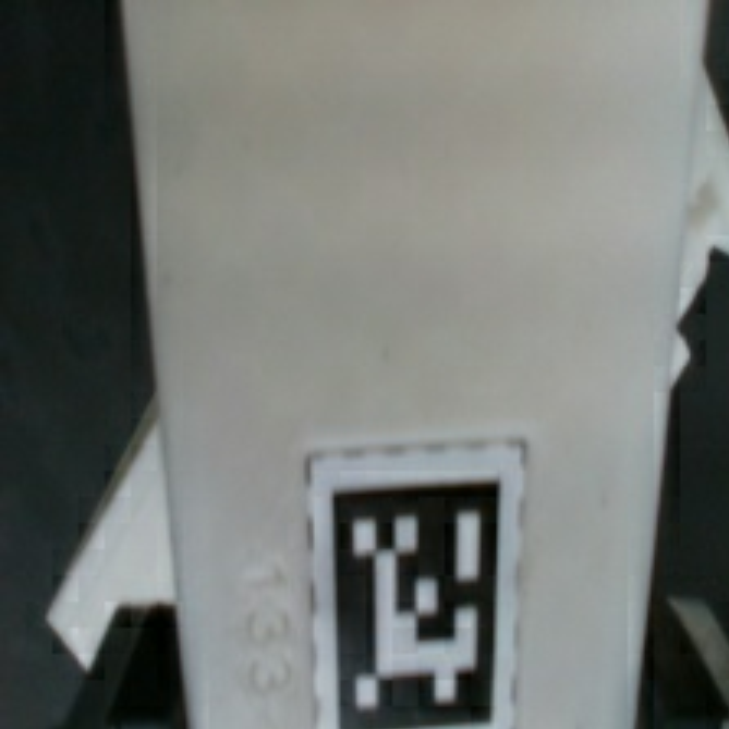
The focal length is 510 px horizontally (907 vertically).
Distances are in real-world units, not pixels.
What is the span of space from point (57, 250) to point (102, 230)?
0.066 feet

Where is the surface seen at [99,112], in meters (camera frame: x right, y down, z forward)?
(-0.106, -0.057, 0.208)

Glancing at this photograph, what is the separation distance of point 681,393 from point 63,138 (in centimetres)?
27.5

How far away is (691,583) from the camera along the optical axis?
258mm

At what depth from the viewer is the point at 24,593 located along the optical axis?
247mm

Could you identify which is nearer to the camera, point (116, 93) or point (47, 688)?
point (116, 93)

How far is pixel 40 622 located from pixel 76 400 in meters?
0.07

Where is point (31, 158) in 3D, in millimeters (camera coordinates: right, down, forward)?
(-135, -47, 211)

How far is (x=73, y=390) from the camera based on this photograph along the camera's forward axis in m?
0.23

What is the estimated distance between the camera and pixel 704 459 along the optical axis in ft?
0.80

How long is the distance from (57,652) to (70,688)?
1.3cm

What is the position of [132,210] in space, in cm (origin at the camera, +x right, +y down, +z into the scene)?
(-9.6, -3.6, 21.5)

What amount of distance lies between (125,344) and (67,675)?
104 mm

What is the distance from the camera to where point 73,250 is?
21.8 centimetres

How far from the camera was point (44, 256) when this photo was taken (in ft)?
0.72

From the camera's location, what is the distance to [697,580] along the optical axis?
0.26m

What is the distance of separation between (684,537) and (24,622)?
32.1 cm

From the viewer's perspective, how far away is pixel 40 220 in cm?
21.6

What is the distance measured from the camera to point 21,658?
253 mm
